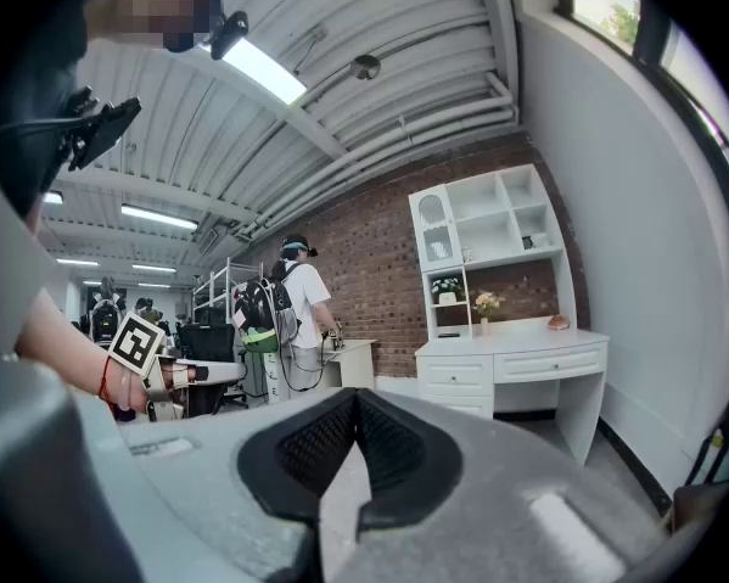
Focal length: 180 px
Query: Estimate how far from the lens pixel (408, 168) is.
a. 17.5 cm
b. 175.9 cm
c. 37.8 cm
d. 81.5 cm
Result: b
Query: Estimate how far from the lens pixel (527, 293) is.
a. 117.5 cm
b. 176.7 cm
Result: a
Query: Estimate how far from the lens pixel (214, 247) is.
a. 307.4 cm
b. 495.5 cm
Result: a
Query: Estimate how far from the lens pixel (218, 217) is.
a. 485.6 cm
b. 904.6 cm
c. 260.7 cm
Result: c
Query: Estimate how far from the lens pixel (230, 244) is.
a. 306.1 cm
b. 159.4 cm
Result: a
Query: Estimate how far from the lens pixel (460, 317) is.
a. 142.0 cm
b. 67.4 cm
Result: a
